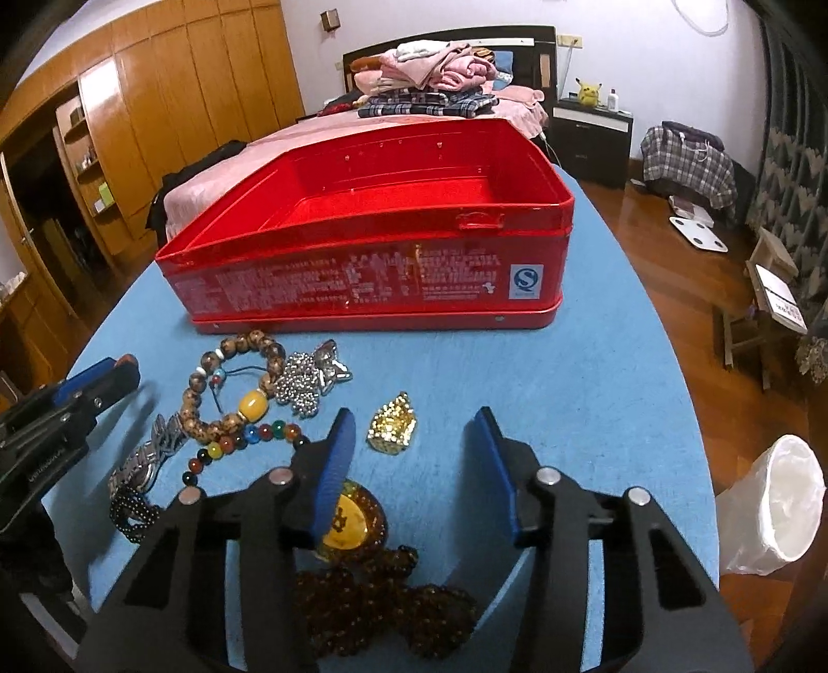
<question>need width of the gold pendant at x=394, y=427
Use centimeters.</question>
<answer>That'd be about 1.9cm.</answer>
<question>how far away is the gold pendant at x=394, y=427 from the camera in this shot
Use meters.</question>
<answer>It's roughly 0.127m from the lens.</answer>
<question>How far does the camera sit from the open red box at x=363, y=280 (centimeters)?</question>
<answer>Close to 14.7cm.</answer>
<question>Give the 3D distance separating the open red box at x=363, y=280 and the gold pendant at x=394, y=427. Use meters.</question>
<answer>0.069m</answer>
